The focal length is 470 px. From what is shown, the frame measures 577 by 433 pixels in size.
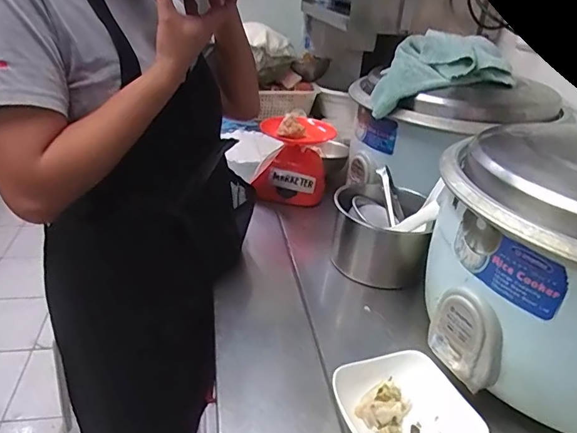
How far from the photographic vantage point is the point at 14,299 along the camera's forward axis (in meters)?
1.997

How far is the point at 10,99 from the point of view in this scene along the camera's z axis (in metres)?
0.554

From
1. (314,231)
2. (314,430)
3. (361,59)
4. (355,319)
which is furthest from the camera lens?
(361,59)

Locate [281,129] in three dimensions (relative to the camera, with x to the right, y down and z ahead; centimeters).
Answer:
(-1.5, -18.8, 101.2)

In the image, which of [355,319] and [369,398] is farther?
[355,319]

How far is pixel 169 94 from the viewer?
2.106 ft

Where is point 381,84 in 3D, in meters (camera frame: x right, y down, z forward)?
(0.182, -0.256, 0.910)

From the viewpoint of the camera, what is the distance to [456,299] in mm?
572

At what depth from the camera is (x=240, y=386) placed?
59.1cm

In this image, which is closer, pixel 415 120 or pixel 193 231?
pixel 193 231

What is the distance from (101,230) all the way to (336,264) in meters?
0.408

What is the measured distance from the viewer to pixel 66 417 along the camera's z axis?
1.418m

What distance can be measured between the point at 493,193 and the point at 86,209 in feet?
1.796

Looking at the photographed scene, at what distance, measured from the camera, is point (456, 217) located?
59.6 cm

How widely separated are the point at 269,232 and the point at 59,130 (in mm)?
440

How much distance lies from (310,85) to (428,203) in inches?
37.79

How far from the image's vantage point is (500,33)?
117.5 centimetres

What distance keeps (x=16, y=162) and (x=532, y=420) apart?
2.378 ft

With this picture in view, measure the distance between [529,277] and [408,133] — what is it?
44.9 centimetres

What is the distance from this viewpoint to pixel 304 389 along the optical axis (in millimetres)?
597

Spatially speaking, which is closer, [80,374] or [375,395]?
[375,395]

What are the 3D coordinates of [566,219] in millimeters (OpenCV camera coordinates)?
(324, 4, 543)

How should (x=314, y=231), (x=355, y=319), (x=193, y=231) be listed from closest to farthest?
(x=193, y=231) → (x=355, y=319) → (x=314, y=231)
